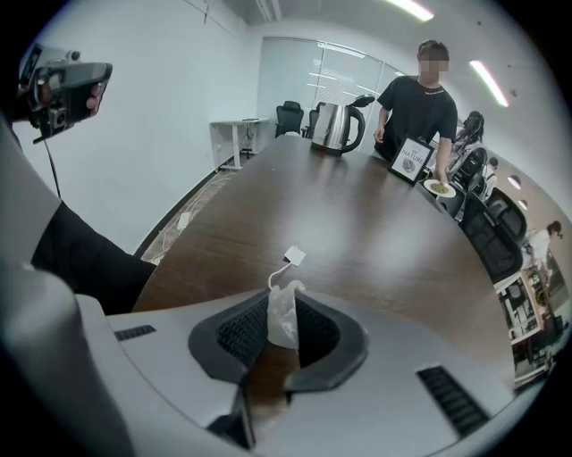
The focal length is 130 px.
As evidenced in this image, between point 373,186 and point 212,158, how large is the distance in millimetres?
2080

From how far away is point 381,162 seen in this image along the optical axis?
634 millimetres

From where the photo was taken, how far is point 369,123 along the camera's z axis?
6.687 feet

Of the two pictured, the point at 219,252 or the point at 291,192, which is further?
the point at 291,192

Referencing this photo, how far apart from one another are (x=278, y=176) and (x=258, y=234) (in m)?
0.178

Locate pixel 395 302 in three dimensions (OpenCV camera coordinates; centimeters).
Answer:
(13.3, 9.2, 12.1)

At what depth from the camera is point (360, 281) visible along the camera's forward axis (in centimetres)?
13.9

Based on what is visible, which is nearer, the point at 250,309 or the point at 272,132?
the point at 250,309

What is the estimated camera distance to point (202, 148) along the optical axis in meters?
1.441

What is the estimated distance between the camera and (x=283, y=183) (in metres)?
0.276

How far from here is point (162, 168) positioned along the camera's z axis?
945 millimetres

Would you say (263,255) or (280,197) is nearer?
(263,255)

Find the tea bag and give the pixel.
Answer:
(281, 324)

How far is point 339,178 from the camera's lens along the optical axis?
335mm

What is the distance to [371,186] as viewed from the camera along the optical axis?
1.112 ft

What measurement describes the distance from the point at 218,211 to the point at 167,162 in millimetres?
1411

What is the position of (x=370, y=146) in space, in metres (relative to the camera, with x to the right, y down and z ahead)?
(1.850, -1.675, 2.347)

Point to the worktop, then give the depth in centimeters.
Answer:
(375, 242), 18.7 centimeters

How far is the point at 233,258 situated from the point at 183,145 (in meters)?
1.669

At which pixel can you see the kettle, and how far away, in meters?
(332,128), 0.474 meters
